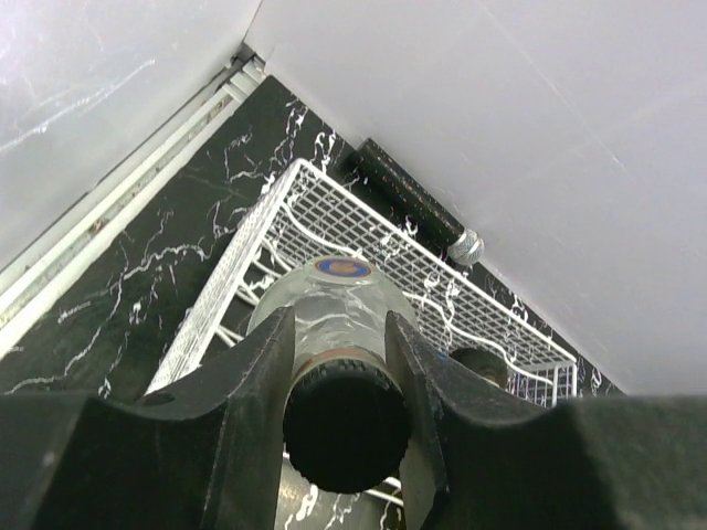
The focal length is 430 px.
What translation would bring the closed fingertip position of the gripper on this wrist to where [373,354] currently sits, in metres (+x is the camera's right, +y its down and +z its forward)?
(0.010, 0.005, -0.032)

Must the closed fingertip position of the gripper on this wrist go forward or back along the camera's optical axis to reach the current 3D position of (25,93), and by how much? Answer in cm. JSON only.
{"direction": "forward", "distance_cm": 8.6}

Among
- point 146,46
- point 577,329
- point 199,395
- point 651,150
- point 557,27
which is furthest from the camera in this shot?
point 577,329

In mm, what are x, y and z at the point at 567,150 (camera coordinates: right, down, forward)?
(260, -138, 503)

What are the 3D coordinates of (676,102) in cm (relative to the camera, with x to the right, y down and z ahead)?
(33.0, -16.6, 42.6)

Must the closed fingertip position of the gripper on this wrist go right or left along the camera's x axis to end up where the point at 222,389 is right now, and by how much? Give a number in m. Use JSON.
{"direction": "left", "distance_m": 0.021}

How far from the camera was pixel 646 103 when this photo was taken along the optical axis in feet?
1.428

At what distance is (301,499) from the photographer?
1.352ft

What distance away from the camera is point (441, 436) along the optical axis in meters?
0.068

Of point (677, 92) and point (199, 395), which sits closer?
point (199, 395)

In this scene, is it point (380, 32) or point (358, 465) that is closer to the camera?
point (358, 465)

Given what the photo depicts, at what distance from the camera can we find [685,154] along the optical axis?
0.458 meters

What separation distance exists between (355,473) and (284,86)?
551mm

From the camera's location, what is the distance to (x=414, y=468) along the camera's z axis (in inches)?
3.61

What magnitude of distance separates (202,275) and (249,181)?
0.415 feet

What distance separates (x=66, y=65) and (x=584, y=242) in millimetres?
602

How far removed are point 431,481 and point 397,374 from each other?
44 mm

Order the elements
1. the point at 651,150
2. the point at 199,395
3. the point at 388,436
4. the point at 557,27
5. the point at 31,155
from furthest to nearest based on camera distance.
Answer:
the point at 651,150 > the point at 557,27 > the point at 31,155 > the point at 388,436 > the point at 199,395

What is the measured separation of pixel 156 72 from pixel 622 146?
0.485m

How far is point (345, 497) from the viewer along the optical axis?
439 mm

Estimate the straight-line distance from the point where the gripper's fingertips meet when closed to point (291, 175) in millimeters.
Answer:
214

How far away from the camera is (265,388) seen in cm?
9.1

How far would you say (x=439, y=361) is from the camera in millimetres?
97

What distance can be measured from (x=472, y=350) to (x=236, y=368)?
0.455 metres

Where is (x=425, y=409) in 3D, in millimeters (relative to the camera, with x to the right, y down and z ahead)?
(15, 26, 80)

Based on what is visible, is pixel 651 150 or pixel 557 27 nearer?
pixel 557 27

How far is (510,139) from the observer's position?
0.518 metres
